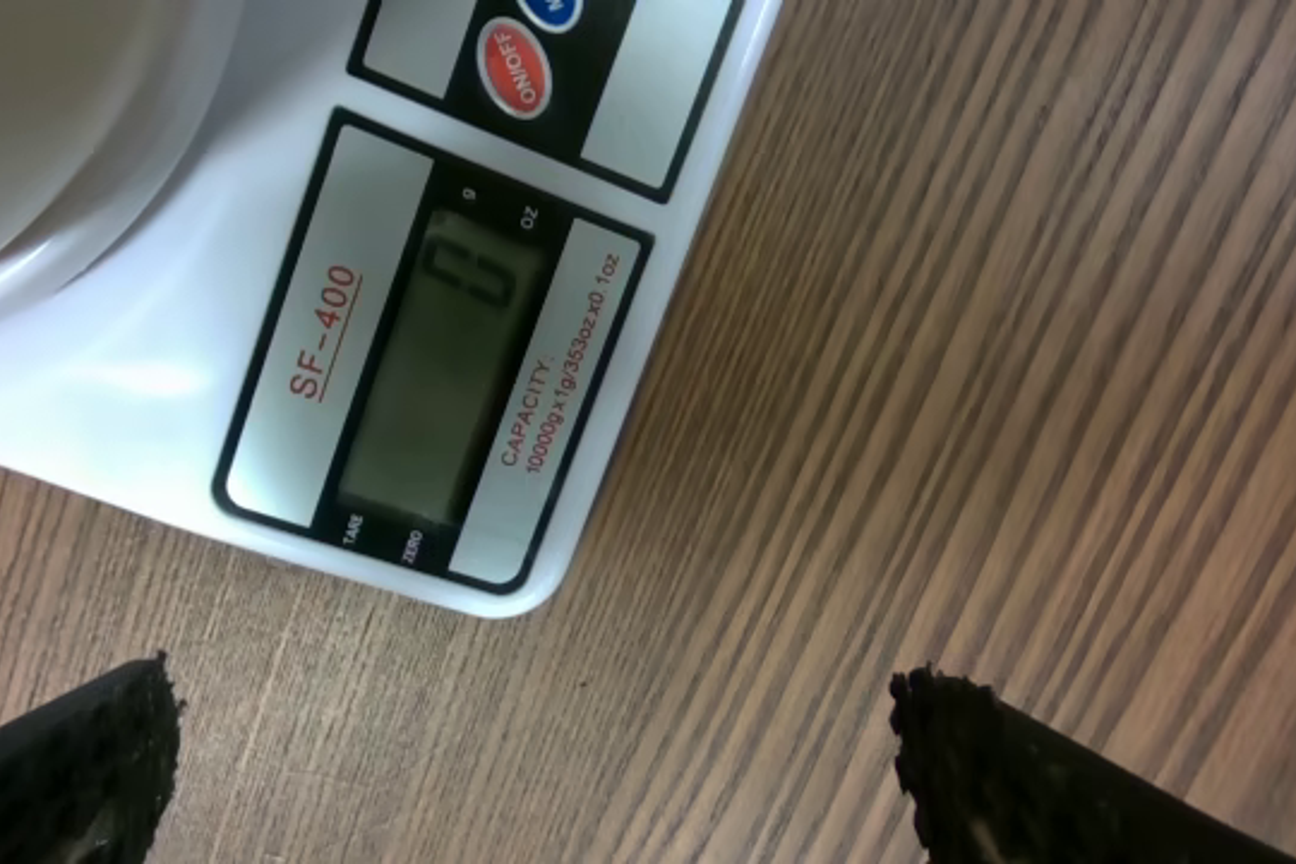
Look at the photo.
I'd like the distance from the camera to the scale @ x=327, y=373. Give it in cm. 12.8 cm.
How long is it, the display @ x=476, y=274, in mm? 50 mm.
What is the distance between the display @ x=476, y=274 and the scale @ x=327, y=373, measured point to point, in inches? 1.2 in.
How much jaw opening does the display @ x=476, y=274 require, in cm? 2.1 cm.
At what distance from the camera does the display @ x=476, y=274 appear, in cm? 12.9 cm.
